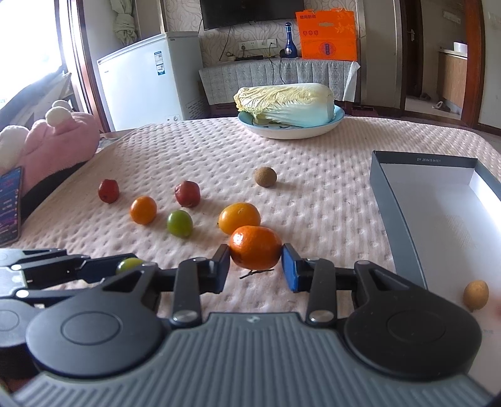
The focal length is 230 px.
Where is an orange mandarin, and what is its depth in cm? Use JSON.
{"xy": [255, 247], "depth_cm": 13.2}
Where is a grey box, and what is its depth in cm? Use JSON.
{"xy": [404, 219], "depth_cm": 14.7}
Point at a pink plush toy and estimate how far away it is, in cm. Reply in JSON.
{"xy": [59, 141], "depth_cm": 34.2}
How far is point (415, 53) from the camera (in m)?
2.192
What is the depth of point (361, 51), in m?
1.553
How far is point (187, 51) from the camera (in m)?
1.610
